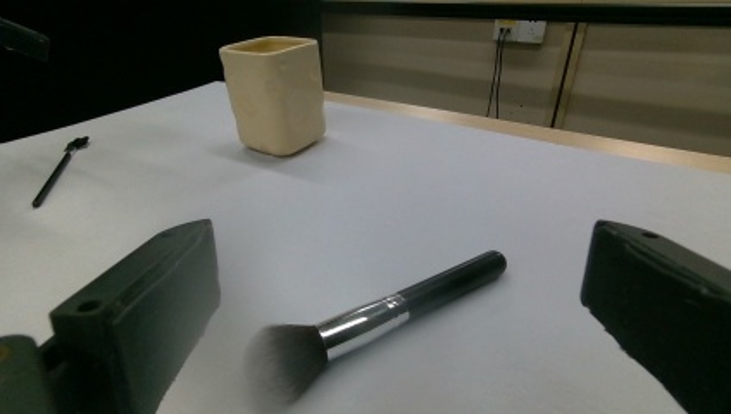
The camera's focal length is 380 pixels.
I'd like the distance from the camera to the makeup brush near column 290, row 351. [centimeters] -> That's 17.5 centimeters.
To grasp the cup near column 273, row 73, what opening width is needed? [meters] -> 0.096 meters or so.
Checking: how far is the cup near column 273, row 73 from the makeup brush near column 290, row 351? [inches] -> Close to 10.5 inches.
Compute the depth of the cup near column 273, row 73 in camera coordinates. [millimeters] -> That's 352 millimeters.
